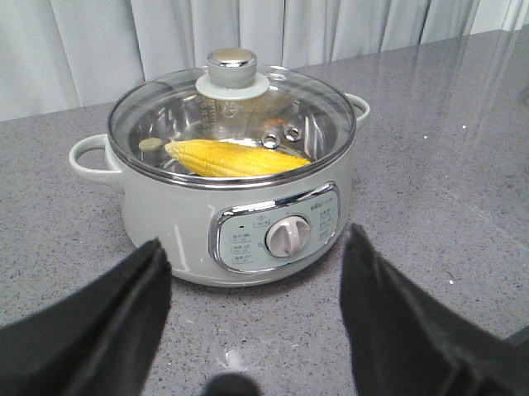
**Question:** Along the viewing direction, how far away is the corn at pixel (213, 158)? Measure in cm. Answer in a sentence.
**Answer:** The camera's distance to the corn at pixel (213, 158) comes out to 42.9 cm.

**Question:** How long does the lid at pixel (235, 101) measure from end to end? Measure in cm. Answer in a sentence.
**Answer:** Physically, the lid at pixel (235, 101) is about 23.2 cm in length.

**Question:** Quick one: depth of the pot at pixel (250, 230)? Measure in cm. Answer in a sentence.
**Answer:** The estimated depth of the pot at pixel (250, 230) from the camera is 32.2 cm.

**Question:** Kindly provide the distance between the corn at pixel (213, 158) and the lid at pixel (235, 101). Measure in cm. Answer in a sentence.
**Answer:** The corn at pixel (213, 158) and the lid at pixel (235, 101) are 8.8 cm apart.

